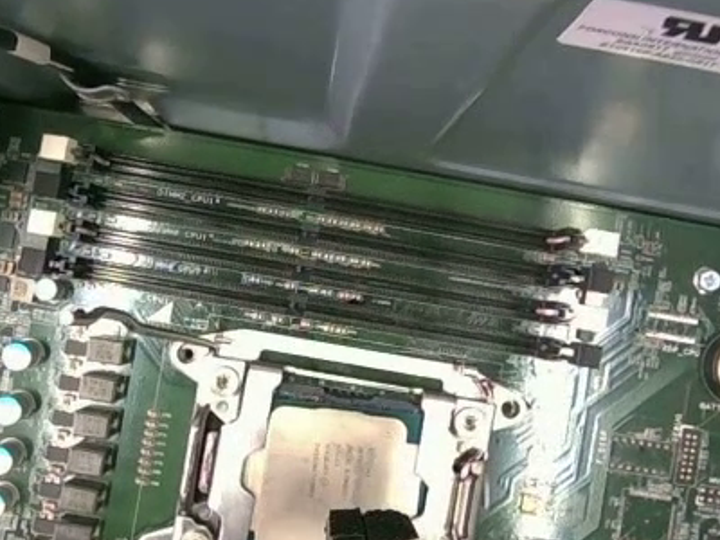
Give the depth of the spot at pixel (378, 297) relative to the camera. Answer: About 20.5 cm.
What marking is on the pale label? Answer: It has a large, bold, dark logo with smaller lines of print beneath it.
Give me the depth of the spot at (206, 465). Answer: About 19.6 cm.
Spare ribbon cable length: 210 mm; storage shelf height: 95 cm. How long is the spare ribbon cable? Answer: 210 mm
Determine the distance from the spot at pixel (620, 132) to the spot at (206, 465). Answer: About 13.5 cm.
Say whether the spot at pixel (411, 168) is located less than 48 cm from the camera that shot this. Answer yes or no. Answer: Yes.
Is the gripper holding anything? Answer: No, nothing that can be seen
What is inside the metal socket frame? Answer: A processor chip
